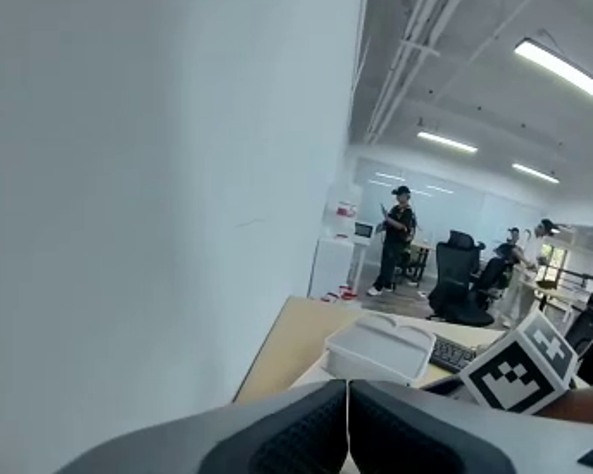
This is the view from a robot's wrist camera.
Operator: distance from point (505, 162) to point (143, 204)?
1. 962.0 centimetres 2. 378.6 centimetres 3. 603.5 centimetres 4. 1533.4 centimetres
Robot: 3
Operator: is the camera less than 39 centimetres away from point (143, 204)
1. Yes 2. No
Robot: 1
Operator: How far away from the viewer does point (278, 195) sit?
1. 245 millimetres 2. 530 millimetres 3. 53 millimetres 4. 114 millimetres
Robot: 2
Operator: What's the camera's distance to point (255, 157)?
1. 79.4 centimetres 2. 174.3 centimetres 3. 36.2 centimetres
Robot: 3
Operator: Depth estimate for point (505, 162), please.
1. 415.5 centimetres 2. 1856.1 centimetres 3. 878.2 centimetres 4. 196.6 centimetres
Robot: 1
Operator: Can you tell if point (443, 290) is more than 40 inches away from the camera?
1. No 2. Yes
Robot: 2
